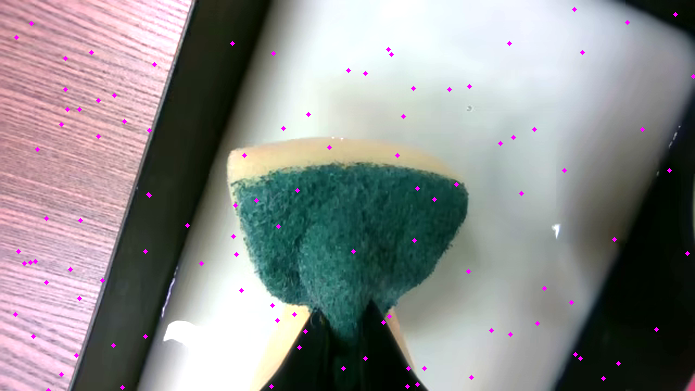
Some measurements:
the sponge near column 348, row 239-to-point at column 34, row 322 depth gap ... 6.2 cm
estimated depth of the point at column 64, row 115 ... 14.0 cm
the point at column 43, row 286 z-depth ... 14.8 cm
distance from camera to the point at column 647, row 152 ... 14.5 cm
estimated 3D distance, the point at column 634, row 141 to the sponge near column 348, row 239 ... 13.6 cm
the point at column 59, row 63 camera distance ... 13.8 cm
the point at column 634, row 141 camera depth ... 14.4 cm
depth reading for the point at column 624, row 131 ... 14.4 cm
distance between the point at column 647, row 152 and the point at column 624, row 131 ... 1.3 cm
